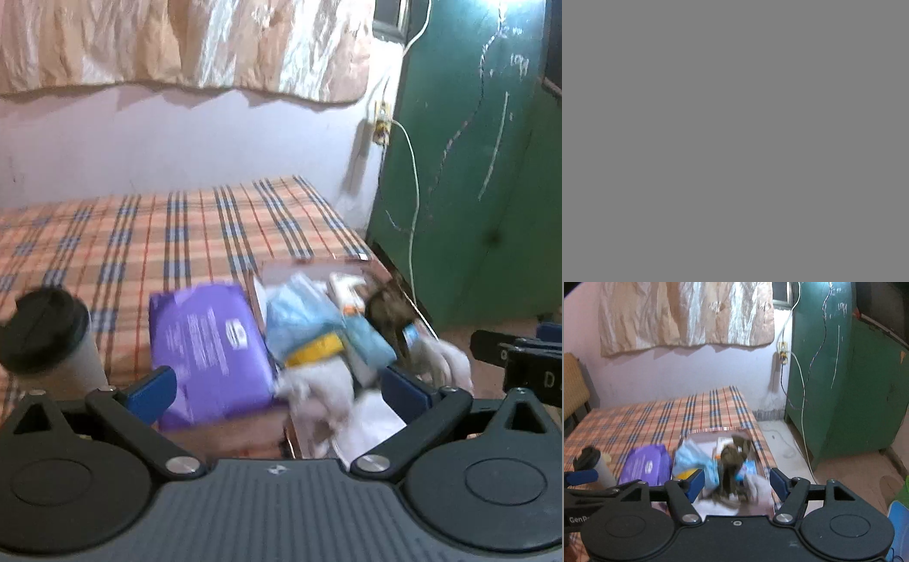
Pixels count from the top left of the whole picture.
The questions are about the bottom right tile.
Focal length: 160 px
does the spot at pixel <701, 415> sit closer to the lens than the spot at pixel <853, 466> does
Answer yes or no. Yes
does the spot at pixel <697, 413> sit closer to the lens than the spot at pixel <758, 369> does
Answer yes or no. Yes
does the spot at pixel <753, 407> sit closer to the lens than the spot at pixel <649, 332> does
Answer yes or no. No
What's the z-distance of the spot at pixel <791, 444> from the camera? 109.0 cm
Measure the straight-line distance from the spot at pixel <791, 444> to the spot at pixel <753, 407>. 42.3 cm
